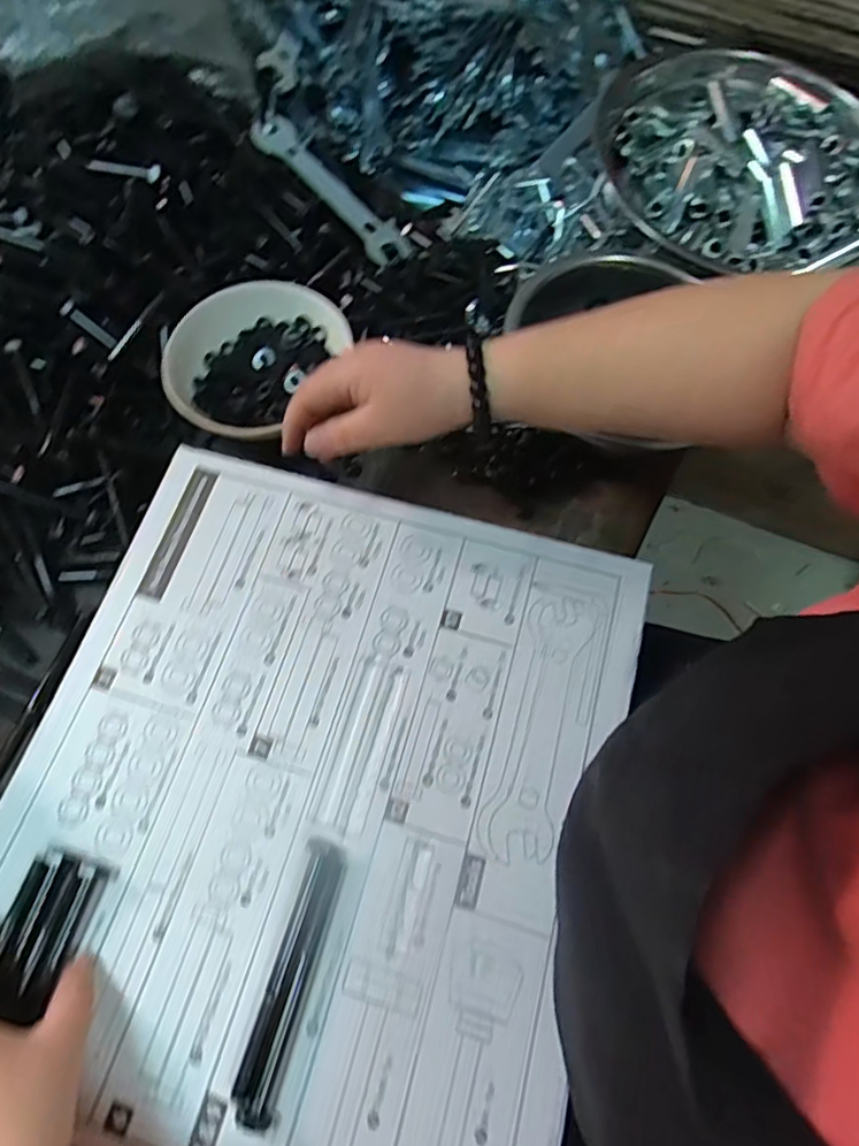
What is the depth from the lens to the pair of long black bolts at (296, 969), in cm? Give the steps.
Opposite edges: (330, 843), (245, 1130)
Actual size across the line of sight: about 15.2 cm
Size in the image = sqrt((330 - 245)^2 + (1130 - 843)^2) = 299 px
Focal length: about 650 px
Distance = focal length * actual size / size in the image = 650 * 15.2 / 299 = 33.0 cm
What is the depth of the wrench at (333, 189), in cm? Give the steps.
Opposite edges: (260, 119), (402, 258)
Actual size across the line of sight: about 15.7 cm
Size in the image = sqrt((402 - 260)^2 + (258 - 119)^2) = 199 px
Distance = focal length * actual size / size in the image = 650 * 15.7 / 199 = 51.3 cm
